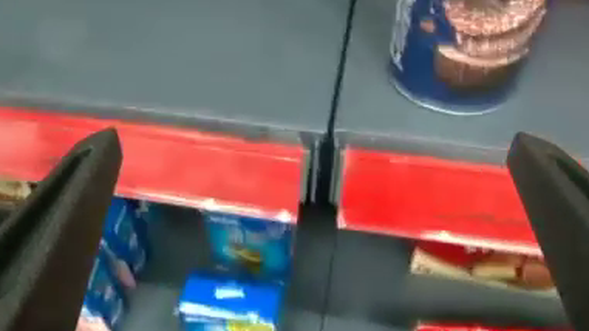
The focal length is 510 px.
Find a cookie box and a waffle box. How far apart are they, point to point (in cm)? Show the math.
Cookie box: at (251, 240), depth ≈ 56.6 cm
Waffle box: at (228, 307), depth ≈ 48.1 cm
Offset across the image ≈ 5.3 cm
Depth offset = 56.6 − 48.1 = 8.5 cm
Distance = √(offset across the image² + depth offset²) = √(5.3² + 8.5²) = 10.0 cm
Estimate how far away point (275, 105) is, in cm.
26.0
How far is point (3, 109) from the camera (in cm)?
27.2
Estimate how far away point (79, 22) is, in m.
0.314
